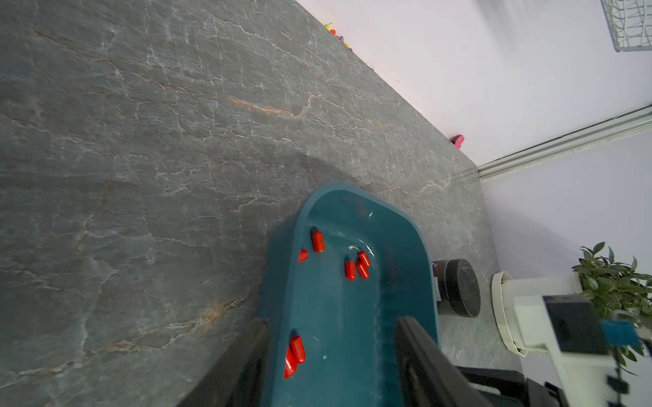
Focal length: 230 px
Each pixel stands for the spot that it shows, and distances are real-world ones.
point (425, 142)–point (214, 232) distance - 45cm
point (571, 335) z-depth - 15cm
point (192, 101) observed depth - 19cm
excess range of point (448, 41) relative to point (292, 44) - 11cm
point (425, 142) distance to camera - 48cm
point (334, 24) depth - 36cm
camera-to-point (214, 232) distance - 17cm
